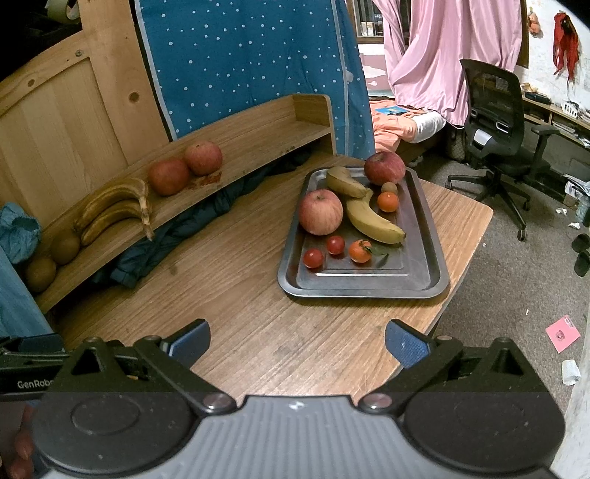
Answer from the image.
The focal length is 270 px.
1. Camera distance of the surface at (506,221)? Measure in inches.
I'd say 52.7 inches.
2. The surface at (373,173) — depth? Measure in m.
0.427 metres.
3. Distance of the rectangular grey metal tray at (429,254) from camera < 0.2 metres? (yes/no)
No
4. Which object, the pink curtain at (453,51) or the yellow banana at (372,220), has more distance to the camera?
The pink curtain, it's more distant.
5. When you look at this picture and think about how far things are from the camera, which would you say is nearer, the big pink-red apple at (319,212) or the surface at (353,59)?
It's the big pink-red apple at (319,212).
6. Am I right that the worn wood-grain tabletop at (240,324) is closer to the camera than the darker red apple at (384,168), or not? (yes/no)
Yes
